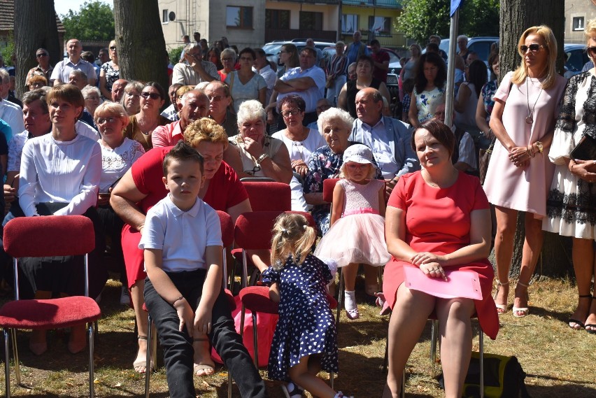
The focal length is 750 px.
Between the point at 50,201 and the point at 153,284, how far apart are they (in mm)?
1802

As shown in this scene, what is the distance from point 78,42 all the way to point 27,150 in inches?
280

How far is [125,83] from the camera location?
866 cm

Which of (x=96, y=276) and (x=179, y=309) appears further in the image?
(x=96, y=276)

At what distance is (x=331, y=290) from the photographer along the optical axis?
6223mm

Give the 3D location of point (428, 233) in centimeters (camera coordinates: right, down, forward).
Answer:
(78, 20, 445)

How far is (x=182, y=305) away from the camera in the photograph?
4.00m

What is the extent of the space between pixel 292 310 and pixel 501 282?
2.34 m

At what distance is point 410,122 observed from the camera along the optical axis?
866 cm

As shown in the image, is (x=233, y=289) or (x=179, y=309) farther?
(x=233, y=289)

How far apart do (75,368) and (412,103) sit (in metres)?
5.14

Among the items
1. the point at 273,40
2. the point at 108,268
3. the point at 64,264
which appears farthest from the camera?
the point at 273,40

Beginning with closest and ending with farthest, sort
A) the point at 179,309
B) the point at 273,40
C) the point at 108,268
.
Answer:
the point at 179,309, the point at 108,268, the point at 273,40

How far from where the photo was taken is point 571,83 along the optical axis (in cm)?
549

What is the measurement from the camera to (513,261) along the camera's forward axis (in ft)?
21.1

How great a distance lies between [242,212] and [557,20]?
316cm

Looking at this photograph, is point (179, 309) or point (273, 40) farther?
point (273, 40)

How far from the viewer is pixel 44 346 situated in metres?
5.01

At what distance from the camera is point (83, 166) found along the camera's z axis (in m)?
5.56

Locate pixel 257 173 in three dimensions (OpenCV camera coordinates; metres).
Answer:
(-0.34, -0.21, 6.21)

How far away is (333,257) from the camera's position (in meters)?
5.68

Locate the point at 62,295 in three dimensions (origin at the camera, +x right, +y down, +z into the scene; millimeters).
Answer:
(-1628, 668, 5172)

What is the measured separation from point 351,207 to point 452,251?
162cm
